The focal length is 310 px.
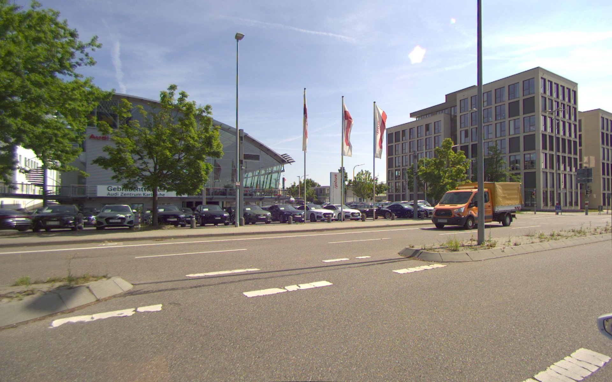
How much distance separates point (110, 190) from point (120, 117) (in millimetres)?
18051

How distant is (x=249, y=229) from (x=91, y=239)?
633cm

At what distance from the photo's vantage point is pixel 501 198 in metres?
18.6

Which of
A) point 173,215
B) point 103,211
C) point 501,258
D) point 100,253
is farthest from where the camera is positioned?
point 173,215

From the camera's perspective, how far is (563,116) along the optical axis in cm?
6574

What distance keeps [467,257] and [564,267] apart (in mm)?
1799

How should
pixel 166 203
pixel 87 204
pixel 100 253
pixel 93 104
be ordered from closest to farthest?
pixel 100 253 → pixel 93 104 → pixel 87 204 → pixel 166 203

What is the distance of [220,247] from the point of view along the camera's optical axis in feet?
30.4

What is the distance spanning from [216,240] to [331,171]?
20.2 m

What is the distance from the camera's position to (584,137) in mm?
76458

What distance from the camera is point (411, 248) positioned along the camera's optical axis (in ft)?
25.6

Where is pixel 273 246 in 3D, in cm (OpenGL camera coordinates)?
(-106, -156, -948)

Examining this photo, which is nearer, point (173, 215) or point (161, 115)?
point (161, 115)

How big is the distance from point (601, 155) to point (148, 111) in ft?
326

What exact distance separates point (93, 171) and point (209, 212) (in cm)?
1817

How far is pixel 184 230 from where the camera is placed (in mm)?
14239

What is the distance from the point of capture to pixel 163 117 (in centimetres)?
1599

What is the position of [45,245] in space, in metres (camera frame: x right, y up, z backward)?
(-8.79, -1.67, -10.49)

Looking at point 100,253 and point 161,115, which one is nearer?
point 100,253

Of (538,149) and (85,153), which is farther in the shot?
(538,149)

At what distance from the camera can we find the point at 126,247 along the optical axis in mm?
9660

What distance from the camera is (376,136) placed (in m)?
24.5

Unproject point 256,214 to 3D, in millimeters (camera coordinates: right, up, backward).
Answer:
(-3507, -1350, -21078)
